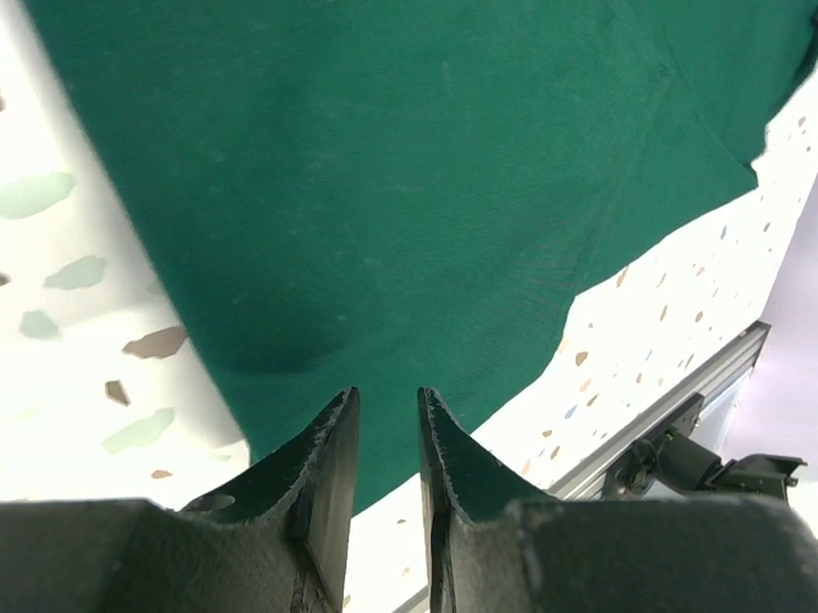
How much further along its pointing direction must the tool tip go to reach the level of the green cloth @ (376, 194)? ~8.1cm
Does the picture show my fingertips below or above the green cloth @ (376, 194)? below
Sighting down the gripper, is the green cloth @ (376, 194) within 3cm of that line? yes
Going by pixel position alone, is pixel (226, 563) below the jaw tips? yes
